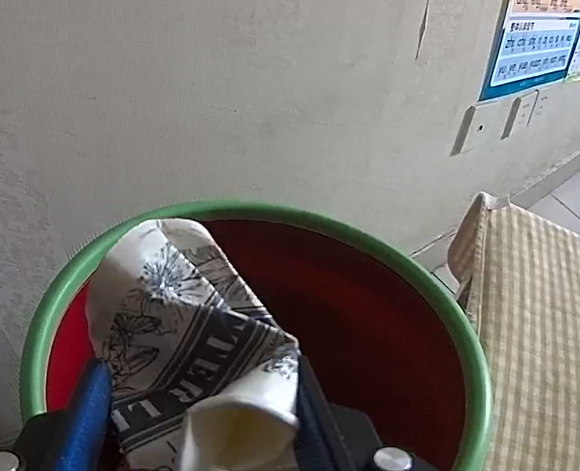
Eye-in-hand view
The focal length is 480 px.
Prompt: Find the distance between pixel (x=425, y=356) and the camera. (Unit: millimetres) Leave out the unit.
Response: 288

Prompt: Guess how far pixel (x=125, y=39) is from the lens. (Unit: millimetres) Leave out the unit.
Response: 318

Prompt: Check whether the distance from the camera to pixel (x=485, y=12) exceeds 300 mm.
Response: Yes.

Prompt: Camera-to-pixel (x=570, y=132) range (millimetres)? Leave out the unit.
Response: 1139

